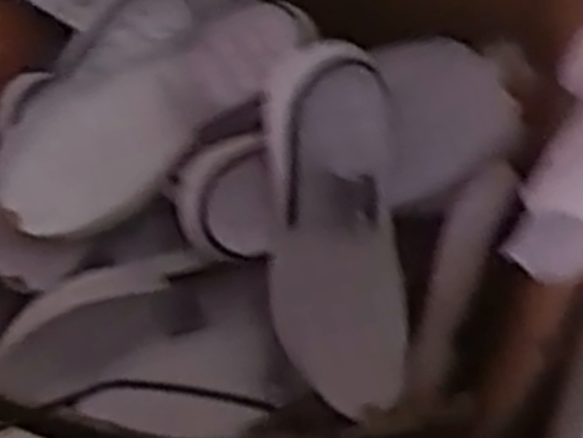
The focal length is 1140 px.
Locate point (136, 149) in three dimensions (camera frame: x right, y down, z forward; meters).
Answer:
(-0.129, -0.058, 0.938)

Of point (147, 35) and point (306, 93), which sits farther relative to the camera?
point (147, 35)

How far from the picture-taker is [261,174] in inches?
35.95

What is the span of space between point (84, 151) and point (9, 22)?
15.4 centimetres

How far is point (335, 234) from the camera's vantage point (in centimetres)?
91.1

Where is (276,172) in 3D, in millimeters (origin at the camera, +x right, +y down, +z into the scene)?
(-12, -37, 908)

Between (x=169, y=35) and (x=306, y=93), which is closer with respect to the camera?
(x=306, y=93)

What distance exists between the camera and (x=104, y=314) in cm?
95.8

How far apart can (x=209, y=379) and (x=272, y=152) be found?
0.690ft

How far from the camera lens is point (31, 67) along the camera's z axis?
3.290 feet

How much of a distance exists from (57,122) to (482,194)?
0.356m

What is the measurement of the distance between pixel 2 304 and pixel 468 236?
1.384 feet

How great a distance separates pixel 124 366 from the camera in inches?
38.19

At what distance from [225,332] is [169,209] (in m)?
0.116

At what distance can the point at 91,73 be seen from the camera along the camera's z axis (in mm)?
952

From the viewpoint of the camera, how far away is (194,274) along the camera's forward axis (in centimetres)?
94.3

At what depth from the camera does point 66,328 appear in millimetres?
953

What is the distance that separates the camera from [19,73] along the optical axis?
1.013 m

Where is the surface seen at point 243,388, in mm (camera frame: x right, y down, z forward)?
(-42, 145, 985)

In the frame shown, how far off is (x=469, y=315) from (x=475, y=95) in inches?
7.06

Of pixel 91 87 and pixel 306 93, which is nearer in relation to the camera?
pixel 306 93
